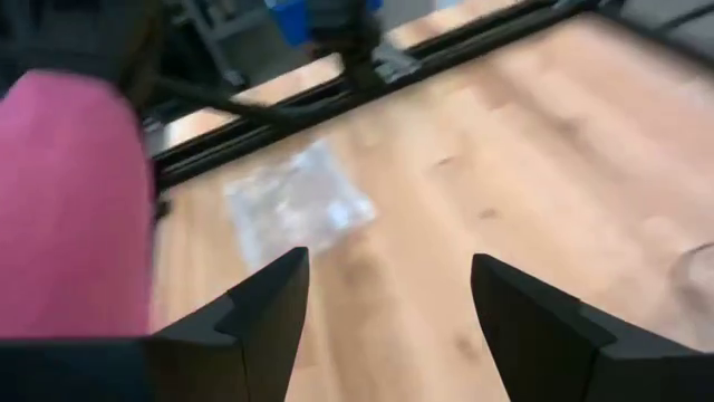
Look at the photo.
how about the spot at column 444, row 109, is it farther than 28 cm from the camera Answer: yes
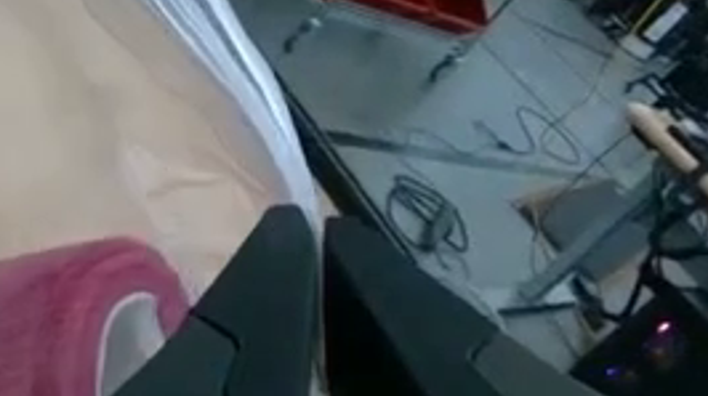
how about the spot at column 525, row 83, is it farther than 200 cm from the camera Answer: yes
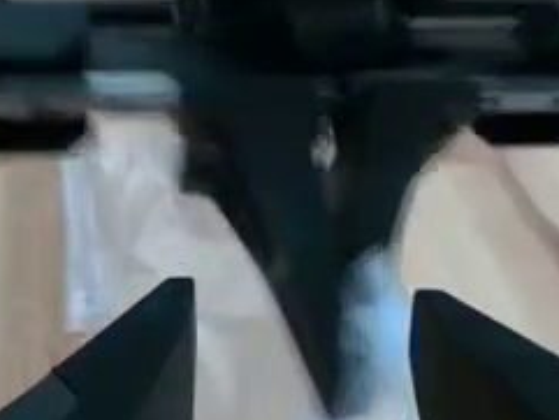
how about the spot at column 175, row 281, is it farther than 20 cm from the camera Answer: no
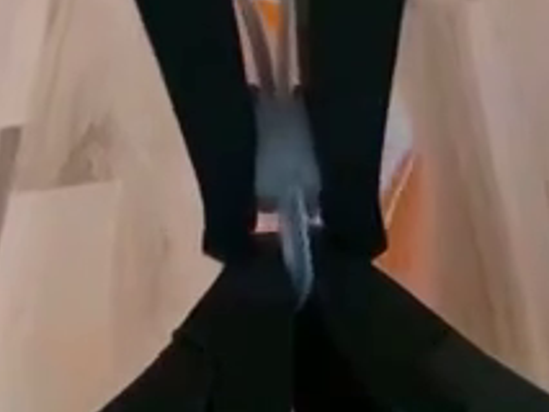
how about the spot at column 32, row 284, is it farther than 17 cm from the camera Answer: yes
